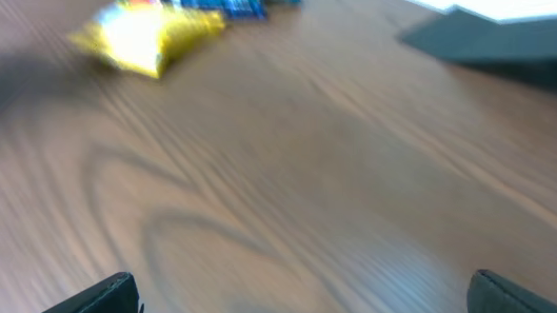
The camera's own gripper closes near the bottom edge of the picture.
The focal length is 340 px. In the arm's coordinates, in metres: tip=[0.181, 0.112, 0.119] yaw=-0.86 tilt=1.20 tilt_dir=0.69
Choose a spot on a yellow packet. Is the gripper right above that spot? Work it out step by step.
Yellow packet: pixel (138, 34)
Spot straight below the gripper: below the picture
Offset right in the picture: about -0.169 m
Offset up in the picture: about 0.314 m
Picture right, in the arm's axes = (cos(yaw), sin(yaw)) = (cos(-0.86), sin(-0.86)) = (0.652, -0.758)
Picture up, in the arm's axes = (-sin(yaw), cos(yaw)) = (0.758, 0.652)
Move = offset right * picture right + offset up * picture up = -0.169 * (0.652, -0.758) + 0.314 * (0.758, 0.652) = (0.128, 0.333) m
Goal = tip + move = (0.181, 0.112) + (0.128, 0.333) = (0.309, 0.445) m
Length of the move = sqrt(0.128^2 + 0.333^2) = 0.357 m
Lined up (within 0.02 m)? 0.357 >= 0.02, so no
